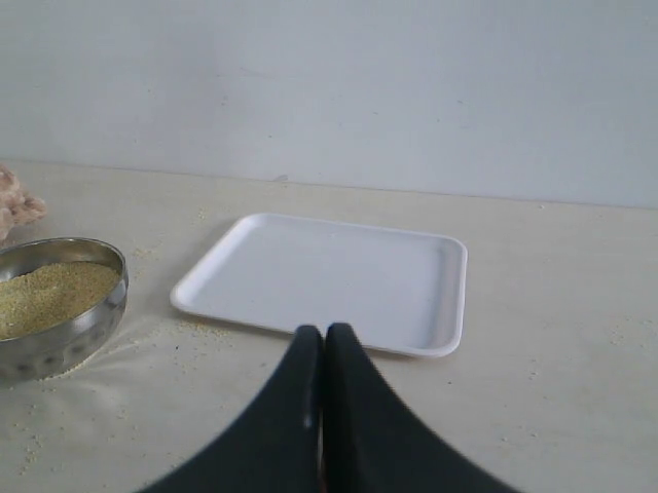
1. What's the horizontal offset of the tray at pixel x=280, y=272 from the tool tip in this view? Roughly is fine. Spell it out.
Left by forty-three millimetres.
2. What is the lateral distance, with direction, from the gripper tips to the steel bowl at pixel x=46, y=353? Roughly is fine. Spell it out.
Left by one hundred ninety-two millimetres.
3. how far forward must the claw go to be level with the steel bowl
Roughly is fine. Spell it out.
Two hundred three millimetres.
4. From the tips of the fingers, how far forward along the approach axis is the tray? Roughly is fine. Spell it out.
Three hundred seventy-one millimetres.
